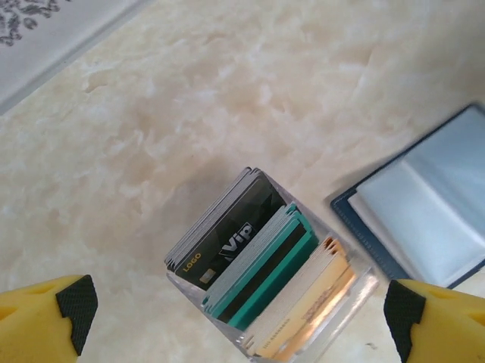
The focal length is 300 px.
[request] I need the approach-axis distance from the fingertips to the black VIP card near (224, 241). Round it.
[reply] 4 in
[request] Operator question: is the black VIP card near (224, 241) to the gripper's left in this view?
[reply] yes
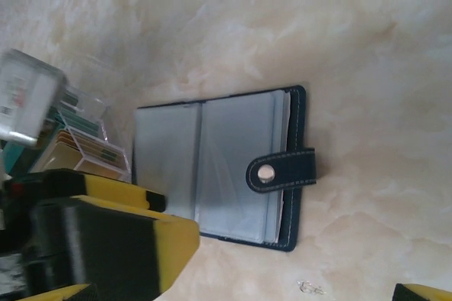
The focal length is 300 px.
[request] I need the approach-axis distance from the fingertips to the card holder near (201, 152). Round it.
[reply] 6 in
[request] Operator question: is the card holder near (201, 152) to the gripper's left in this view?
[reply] yes
